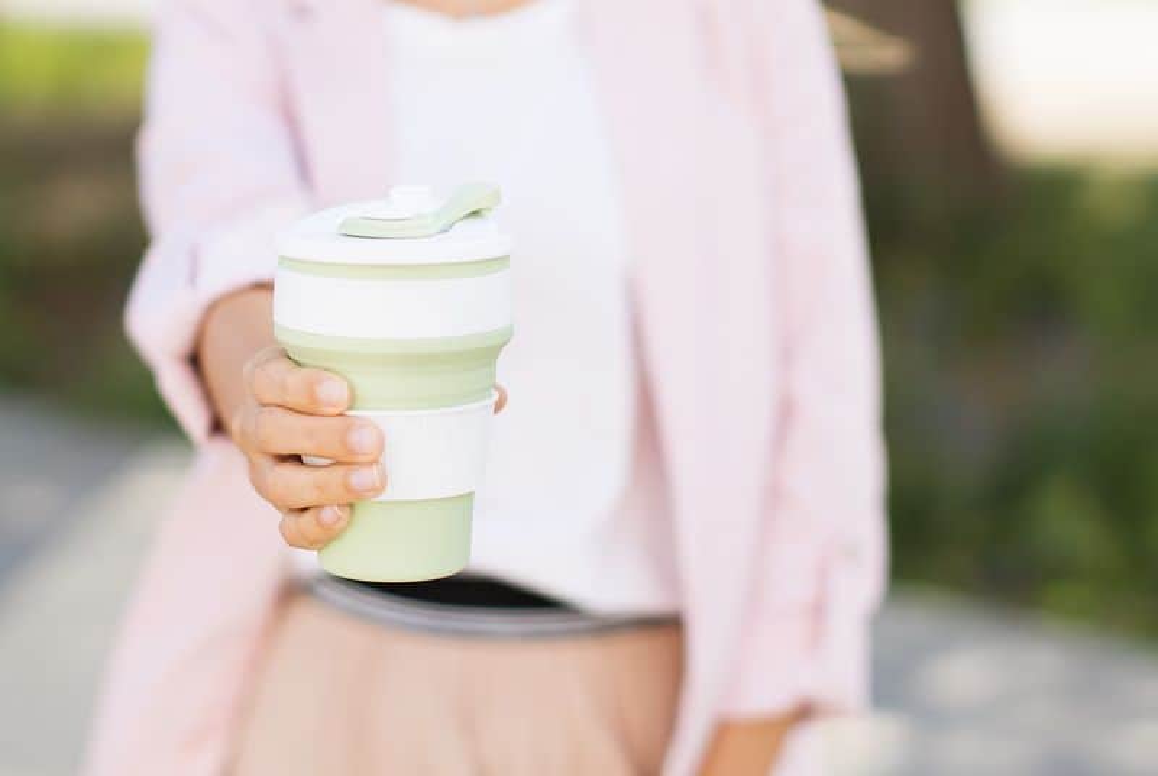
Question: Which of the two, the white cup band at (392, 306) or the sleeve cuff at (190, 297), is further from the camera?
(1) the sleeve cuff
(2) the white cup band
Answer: 1

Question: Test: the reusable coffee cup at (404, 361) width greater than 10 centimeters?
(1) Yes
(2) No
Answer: 2

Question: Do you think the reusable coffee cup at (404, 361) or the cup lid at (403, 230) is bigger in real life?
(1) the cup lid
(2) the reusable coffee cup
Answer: 2

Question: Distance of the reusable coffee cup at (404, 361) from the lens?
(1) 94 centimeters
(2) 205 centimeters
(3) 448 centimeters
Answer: 1

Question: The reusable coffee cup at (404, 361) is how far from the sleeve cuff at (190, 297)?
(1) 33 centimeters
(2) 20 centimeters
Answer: 2

